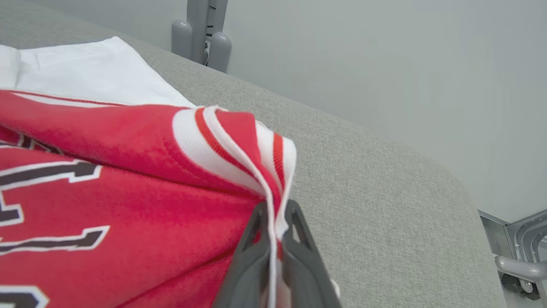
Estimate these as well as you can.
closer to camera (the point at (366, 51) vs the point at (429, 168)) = The point at (429, 168)
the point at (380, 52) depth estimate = 50 cm
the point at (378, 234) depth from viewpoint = 22 cm
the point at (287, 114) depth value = 29 cm
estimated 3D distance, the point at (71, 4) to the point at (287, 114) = 52 cm
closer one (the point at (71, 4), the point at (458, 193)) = The point at (458, 193)
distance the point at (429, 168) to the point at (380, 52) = 26 cm
